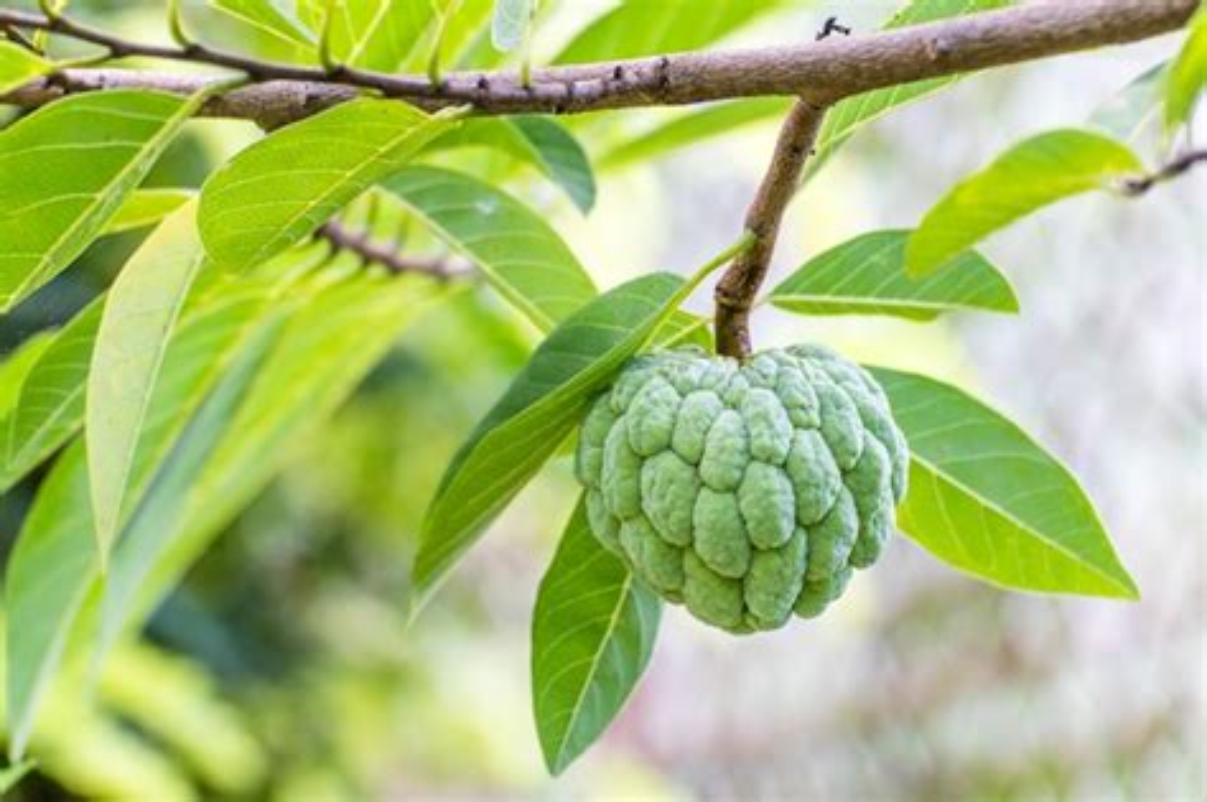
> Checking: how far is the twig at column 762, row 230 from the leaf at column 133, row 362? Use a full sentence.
Between the twig at column 762, row 230 and the leaf at column 133, row 362, the distance is 15.6 centimetres.
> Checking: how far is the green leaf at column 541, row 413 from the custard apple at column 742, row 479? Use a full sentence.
Between the green leaf at column 541, row 413 and the custard apple at column 742, row 479, the distance is 5.4 centimetres.
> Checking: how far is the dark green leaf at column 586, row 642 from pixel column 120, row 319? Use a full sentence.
Between the dark green leaf at column 586, row 642 and pixel column 120, row 319, the distance is 14.9 centimetres.
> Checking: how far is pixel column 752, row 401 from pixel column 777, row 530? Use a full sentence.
Between pixel column 752, row 401 and pixel column 777, row 530, the distance is 3.3 centimetres.
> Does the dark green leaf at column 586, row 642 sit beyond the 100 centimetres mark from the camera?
No
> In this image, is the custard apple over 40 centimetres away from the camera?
Yes
